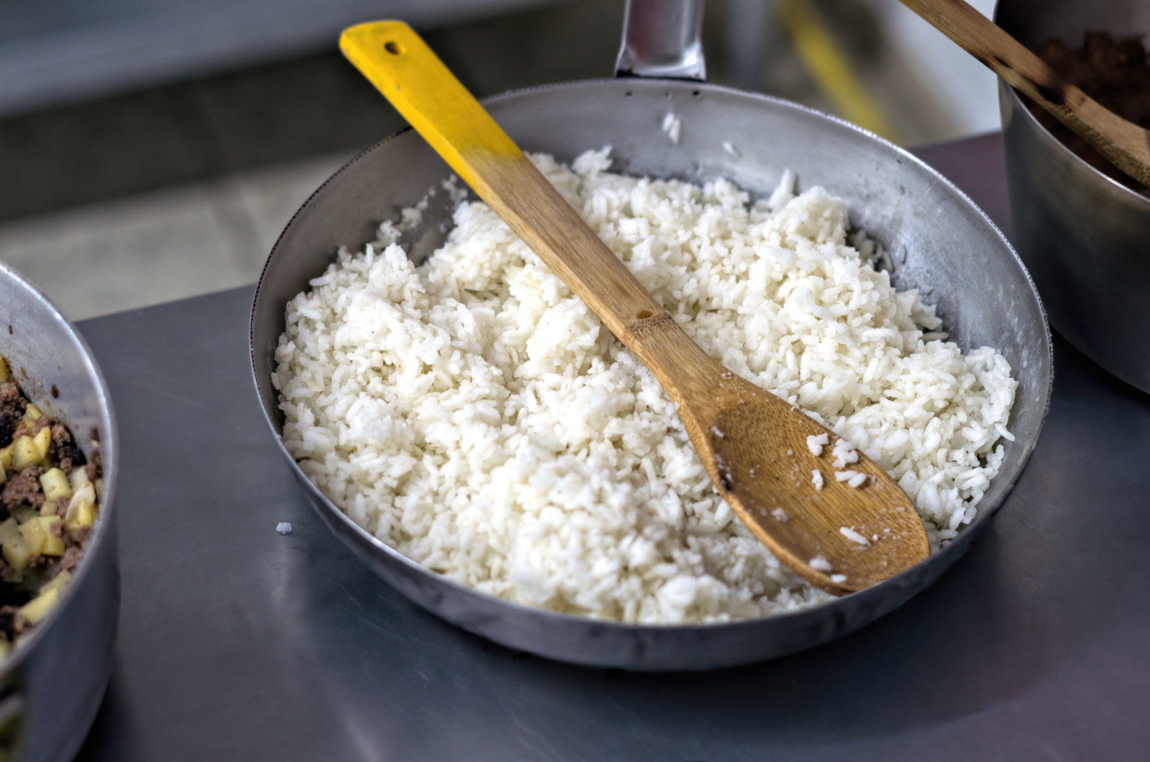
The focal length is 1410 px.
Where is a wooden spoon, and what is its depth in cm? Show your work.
Location: (684, 371)
Opposite edges: (358, 30), (886, 574)
Size in the image = sqrt((886 - 358)^2 + (574 - 30)^2) = 758 px
Physical size ≈ 29.0 cm
Depth = focal length * physical size / size in the image = 1410 * 29.0 / 758 = 53.9 cm
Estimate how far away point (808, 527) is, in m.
0.509
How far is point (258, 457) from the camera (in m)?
0.578
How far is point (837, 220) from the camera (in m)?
0.618
